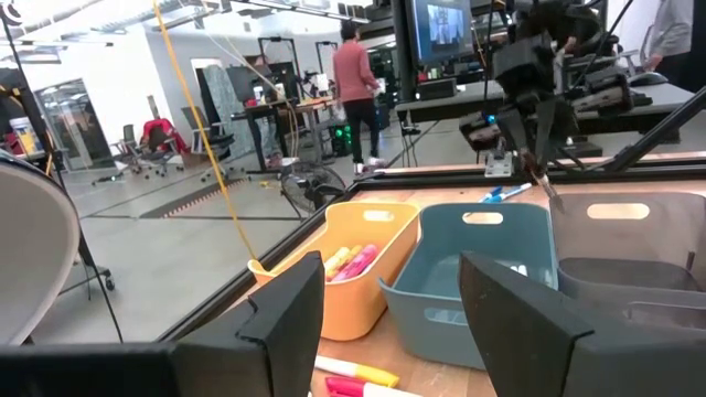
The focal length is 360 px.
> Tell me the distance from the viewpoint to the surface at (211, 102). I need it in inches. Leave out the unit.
162.6
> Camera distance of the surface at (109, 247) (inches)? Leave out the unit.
112.6
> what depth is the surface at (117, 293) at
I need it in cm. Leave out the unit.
212.7
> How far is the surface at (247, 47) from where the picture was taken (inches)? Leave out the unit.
182.8
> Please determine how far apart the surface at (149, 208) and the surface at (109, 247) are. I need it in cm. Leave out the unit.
80.4
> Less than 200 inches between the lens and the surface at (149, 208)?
Yes
